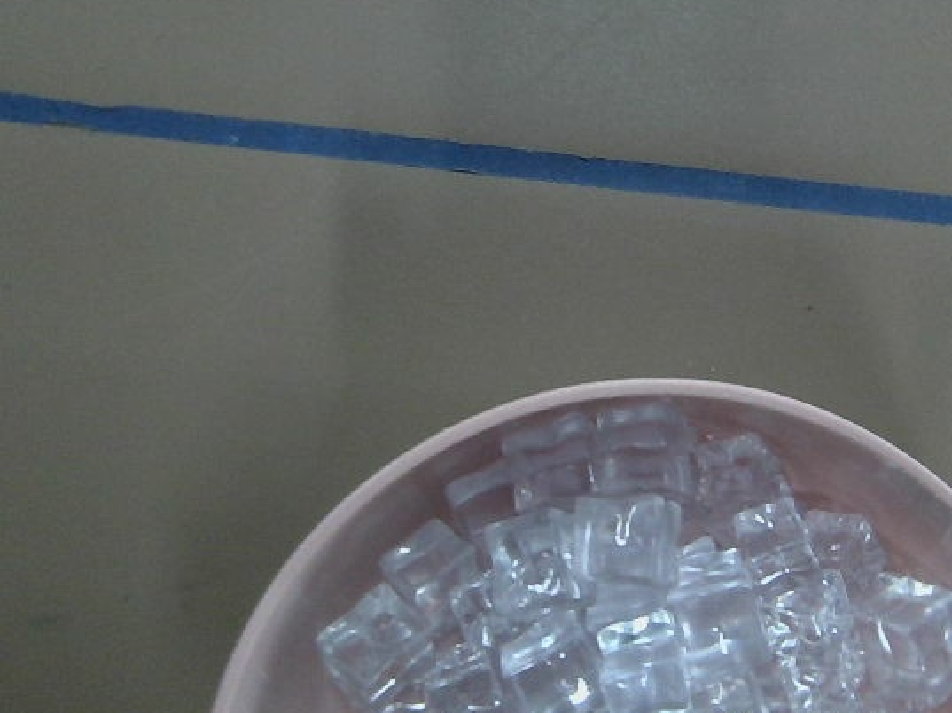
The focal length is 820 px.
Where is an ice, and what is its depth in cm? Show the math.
Pixel: (644, 437)
Edge pixels: (598, 450), (690, 450)
Apparent span = 690 - 598 = 92 px
True span ≈ 2.5 cm
Distance = focal length · true span / apparent span = 820 · 2.5 / 92 = 22.3 cm
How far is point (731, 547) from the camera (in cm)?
22.7
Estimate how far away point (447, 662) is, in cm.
23.2
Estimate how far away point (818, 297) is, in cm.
28.1
